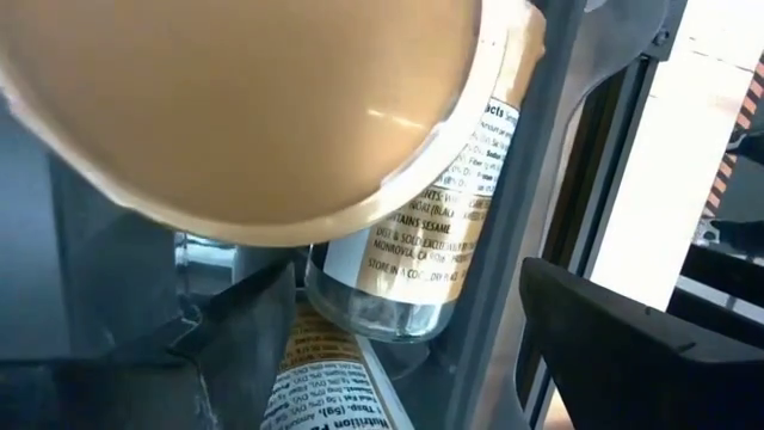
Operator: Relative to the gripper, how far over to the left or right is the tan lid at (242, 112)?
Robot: 3.4 centimetres left
